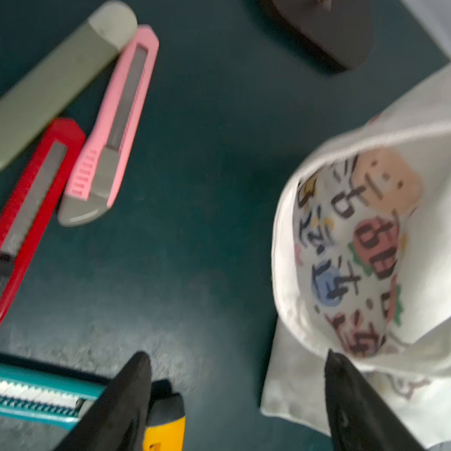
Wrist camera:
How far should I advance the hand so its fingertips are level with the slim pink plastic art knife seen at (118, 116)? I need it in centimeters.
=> 17
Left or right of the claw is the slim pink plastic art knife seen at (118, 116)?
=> left
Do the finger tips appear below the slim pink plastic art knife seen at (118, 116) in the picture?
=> yes
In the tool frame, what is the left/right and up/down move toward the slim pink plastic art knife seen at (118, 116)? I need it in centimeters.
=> 9 left, then 4 up
